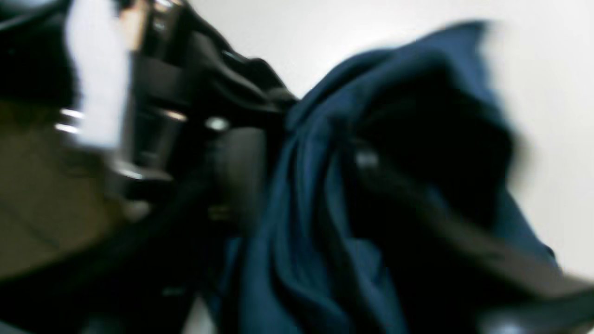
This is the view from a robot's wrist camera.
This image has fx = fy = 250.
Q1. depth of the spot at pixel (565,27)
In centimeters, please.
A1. 21.4 cm.

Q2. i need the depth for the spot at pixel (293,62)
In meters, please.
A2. 0.204 m.

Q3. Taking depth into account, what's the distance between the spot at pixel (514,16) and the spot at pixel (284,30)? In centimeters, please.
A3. 19.8 cm.

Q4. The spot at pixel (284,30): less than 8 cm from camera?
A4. No.

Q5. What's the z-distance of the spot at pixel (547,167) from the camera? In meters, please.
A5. 0.193 m.

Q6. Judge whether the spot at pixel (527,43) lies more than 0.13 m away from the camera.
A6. Yes.

